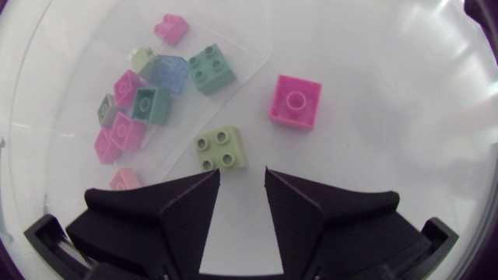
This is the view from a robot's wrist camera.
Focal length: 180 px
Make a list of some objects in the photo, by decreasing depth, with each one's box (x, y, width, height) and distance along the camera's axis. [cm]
teal toy brick: [97, 93, 24, 35], 16.2 cm
pink toy brick: [153, 14, 36, 31], 16.0 cm
pink toy brick: [114, 70, 28, 38], 15.7 cm
pink toy brick: [94, 128, 27, 36], 15.4 cm
pink toy brick: [109, 112, 37, 39], 15.2 cm
pink toy brick: [109, 168, 33, 23], 14.7 cm
teal toy brick: [132, 88, 38, 36], 14.4 cm
teal toy brick: [188, 44, 49, 51], 13.4 cm
teal toy brick: [195, 125, 52, 48], 12.3 cm
pink toy brick: [268, 75, 53, 56], 11.7 cm

